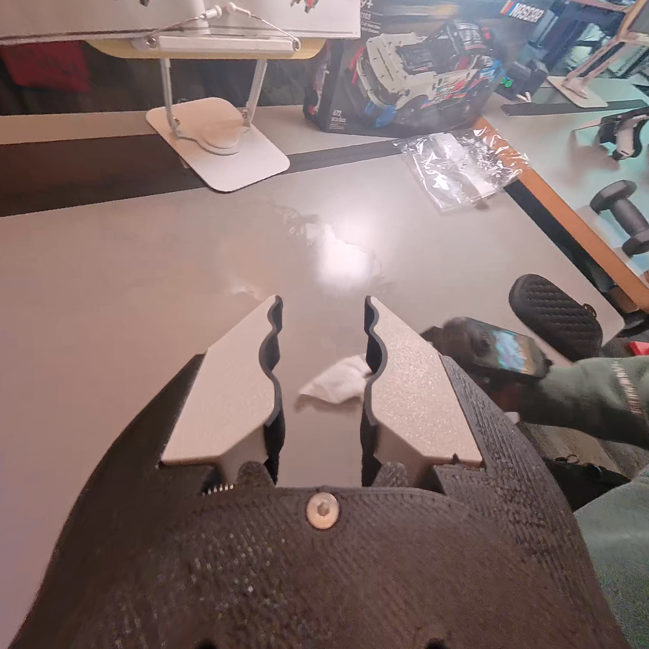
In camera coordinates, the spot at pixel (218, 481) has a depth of 2.5 inches.
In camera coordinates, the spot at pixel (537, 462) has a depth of 2.4 inches.
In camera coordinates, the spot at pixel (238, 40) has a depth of 13.6 inches.
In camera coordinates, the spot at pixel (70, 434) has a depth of 10.9 inches.
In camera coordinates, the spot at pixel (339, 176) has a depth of 21.5 inches.
